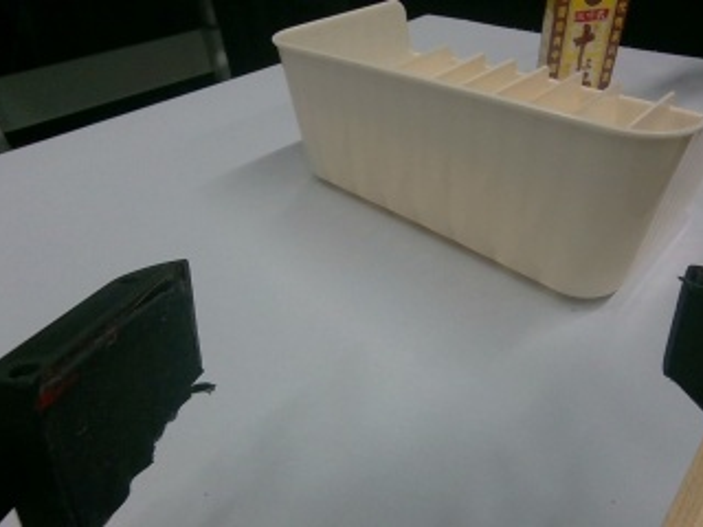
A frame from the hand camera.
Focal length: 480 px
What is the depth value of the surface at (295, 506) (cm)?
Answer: 16.5
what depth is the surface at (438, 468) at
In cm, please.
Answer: 16.9
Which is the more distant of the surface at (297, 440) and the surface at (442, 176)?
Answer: surface at (442, 176)
